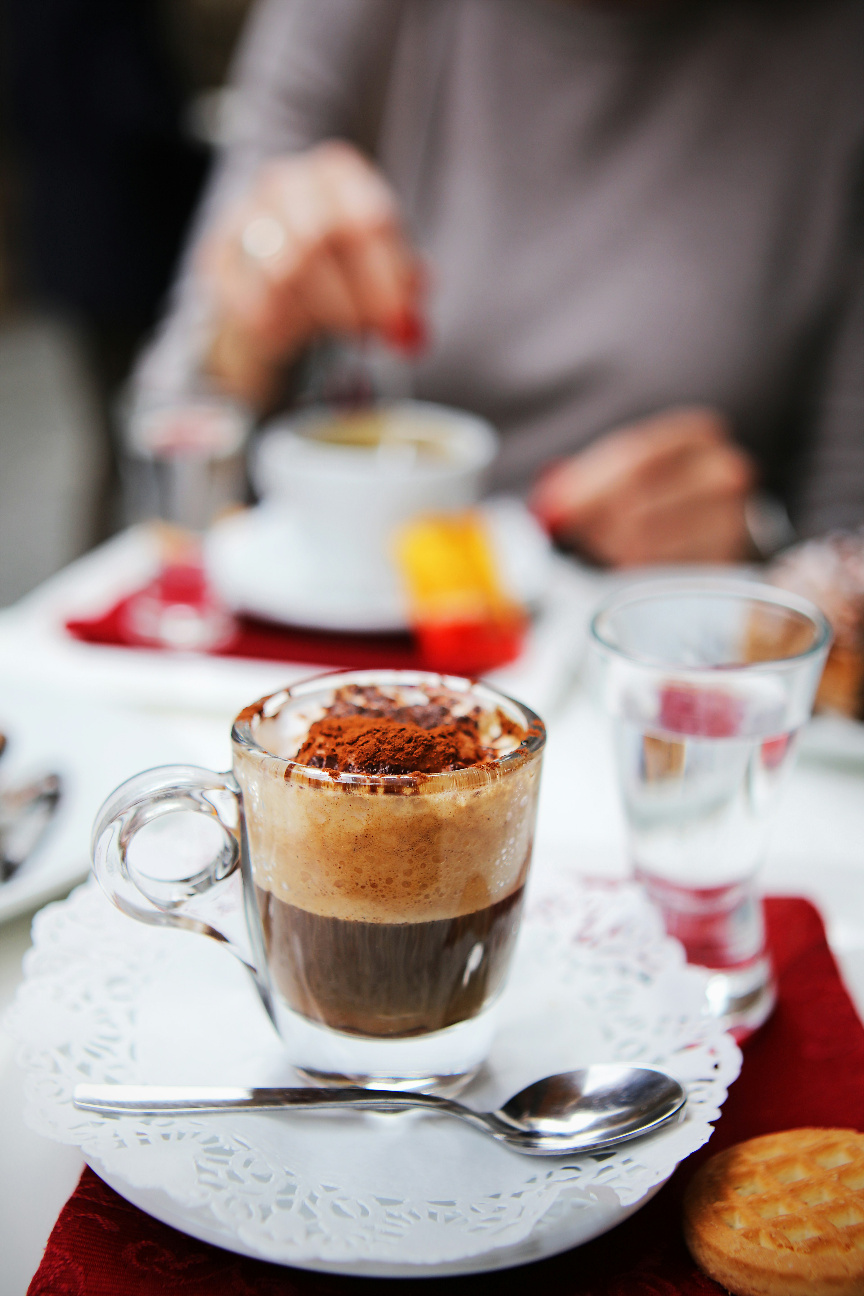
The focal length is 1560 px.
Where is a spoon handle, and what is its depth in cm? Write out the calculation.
Pixel: (240, 1101)
Opposite edges: (73, 1096), (461, 1108)
Size in the image = √((461 - 73)² + (1108 - 1096)²) = 388 px
Real size ≈ 8.5 cm
Depth = focal length × real size / size in the image = 1560 × 8.5 / 388 = 34.2 cm
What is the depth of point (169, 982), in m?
0.379
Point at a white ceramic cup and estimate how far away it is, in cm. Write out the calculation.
Pixel: (371, 476)
Opposite edges: (262, 496), (495, 455)
Size in the image = √((495 - 262)² + (496 - 455)²) = 237 px
Real size ≈ 9.4 cm
Depth = focal length × real size / size in the image = 1560 × 9.4 / 237 = 61.9 cm
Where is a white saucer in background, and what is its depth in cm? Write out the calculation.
Pixel: (340, 587)
Opposite edges: (208, 574), (549, 561)
Size in the image = √((549 - 208)² + (574 - 561)²) = 341 px
Real size ≈ 13.7 cm
Depth = focal length × real size / size in the image = 1560 × 13.7 / 341 = 62.7 cm
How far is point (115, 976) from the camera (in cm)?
37.6
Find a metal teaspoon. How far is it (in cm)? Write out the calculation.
Pixel: (518, 1121)
Opposite edges: (73, 1095), (679, 1111)
Size in the image = √((679 - 73)² + (1111 - 1095)²) = 606 px
Real size ≈ 13.2 cm
Depth = focal length × real size / size in the image = 1560 × 13.2 / 606 = 34.0 cm
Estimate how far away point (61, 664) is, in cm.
57.1
